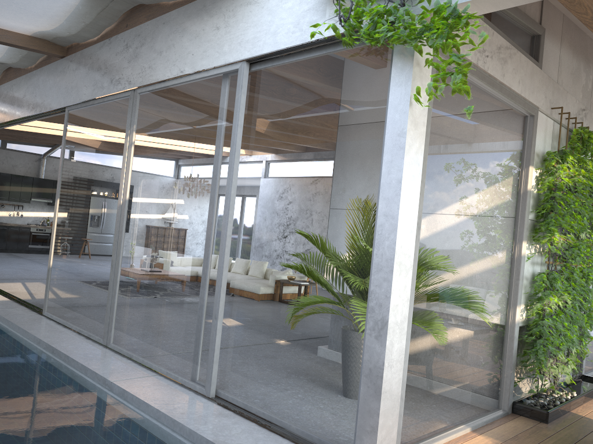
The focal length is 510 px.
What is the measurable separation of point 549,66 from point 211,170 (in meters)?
3.20

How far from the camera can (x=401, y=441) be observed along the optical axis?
10.7 ft

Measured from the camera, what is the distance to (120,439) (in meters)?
3.33

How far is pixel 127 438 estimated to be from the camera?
3.35 meters

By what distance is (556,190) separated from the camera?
14.8 feet

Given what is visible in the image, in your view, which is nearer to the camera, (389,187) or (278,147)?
(389,187)

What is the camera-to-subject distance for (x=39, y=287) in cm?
896

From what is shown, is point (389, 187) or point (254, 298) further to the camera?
point (254, 298)

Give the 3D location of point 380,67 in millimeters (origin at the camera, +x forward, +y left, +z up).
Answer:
(3302, -542, 992)

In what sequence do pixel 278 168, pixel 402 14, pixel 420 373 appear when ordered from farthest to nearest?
pixel 278 168 > pixel 420 373 > pixel 402 14

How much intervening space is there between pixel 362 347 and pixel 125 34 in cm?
443

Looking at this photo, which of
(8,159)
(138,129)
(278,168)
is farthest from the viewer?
(8,159)

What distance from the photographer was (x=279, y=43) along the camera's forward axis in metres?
3.86

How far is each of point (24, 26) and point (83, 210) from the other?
2327mm

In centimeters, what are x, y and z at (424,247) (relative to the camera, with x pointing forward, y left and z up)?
(332, -83, -16)

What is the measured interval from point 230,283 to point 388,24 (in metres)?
2.30

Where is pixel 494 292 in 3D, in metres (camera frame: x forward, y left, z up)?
(4.13, -1.59, -0.57)

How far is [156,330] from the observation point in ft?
15.5

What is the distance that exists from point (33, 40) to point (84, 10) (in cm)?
145

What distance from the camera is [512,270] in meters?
4.36

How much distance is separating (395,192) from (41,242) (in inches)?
589

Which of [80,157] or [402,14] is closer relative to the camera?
[402,14]

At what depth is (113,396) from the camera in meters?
4.09
